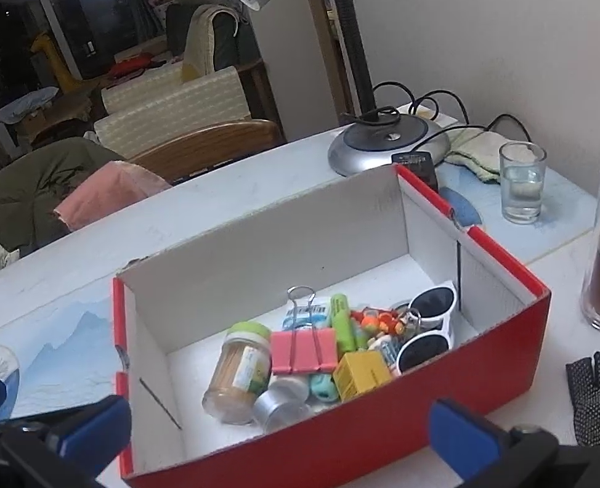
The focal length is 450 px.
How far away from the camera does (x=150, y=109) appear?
1.97 m

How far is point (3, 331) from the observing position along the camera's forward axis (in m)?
0.57

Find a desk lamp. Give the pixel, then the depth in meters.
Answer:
[385, 145], 0.640 meters

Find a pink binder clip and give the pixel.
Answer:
(303,351)

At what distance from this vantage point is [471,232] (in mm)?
329

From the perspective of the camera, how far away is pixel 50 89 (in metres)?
3.08

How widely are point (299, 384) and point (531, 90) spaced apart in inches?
21.98

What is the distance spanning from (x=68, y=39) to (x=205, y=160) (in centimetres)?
453.1

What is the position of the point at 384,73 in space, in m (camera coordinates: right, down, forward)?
(0.203, -0.411, 1.036)

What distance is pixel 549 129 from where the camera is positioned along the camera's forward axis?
0.60 m

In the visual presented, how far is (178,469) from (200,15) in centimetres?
237.1

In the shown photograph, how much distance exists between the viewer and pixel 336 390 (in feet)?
1.15

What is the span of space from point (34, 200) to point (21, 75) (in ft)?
13.40

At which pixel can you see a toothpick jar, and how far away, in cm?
[238, 379], 35.1 cm

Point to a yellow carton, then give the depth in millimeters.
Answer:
(363,374), 319 millimeters

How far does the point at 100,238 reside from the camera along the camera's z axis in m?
0.70

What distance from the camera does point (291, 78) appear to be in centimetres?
224.9

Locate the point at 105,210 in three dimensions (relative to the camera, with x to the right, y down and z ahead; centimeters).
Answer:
(-35.9, -6.8, 80.0)

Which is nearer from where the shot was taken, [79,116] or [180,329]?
[180,329]

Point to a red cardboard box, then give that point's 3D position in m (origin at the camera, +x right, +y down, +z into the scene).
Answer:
(354, 447), at (0.036, 0.128, 0.270)

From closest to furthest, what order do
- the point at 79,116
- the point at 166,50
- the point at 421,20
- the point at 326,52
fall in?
1. the point at 421,20
2. the point at 326,52
3. the point at 79,116
4. the point at 166,50

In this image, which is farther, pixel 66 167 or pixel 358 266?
pixel 66 167
